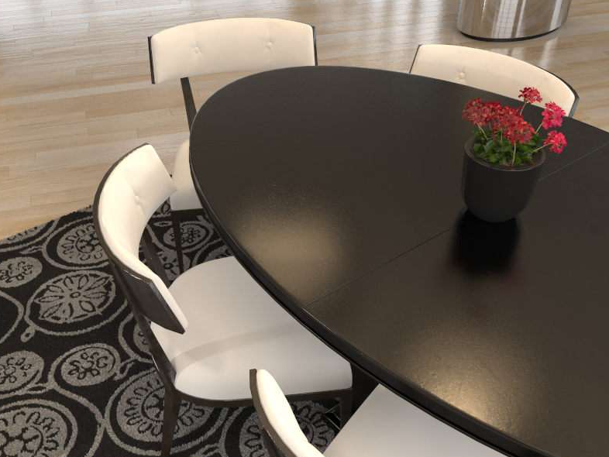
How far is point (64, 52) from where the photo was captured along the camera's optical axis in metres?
4.61

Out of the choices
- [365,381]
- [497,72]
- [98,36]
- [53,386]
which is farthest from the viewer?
[98,36]

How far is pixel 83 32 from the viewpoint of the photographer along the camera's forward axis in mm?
4888

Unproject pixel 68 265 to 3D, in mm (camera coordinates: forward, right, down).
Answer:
(2773, -958, 150)

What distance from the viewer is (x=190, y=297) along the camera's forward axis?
78.5 inches

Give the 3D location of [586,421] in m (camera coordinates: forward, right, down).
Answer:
(1.20, 0.51, 0.35)

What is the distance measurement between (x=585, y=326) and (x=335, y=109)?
110 cm

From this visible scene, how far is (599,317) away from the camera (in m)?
1.42

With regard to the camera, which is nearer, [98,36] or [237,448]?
[237,448]

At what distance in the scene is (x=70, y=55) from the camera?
4570 millimetres

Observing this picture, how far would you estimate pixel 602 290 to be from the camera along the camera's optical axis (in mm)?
1496

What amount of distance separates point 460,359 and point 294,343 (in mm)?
596

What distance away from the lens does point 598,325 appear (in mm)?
1403

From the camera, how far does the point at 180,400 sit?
6.17 ft

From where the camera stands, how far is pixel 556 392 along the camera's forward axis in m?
1.25

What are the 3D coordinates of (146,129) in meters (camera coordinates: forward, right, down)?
(3.75, -0.84, -0.52)

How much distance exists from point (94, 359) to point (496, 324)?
149cm

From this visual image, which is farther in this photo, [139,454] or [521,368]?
[139,454]

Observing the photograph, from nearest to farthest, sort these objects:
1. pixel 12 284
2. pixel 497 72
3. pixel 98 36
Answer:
pixel 497 72
pixel 12 284
pixel 98 36

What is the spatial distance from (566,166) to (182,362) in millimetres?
1184

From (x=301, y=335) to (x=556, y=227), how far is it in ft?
2.32

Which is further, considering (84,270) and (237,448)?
(84,270)

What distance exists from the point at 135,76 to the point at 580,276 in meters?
3.39
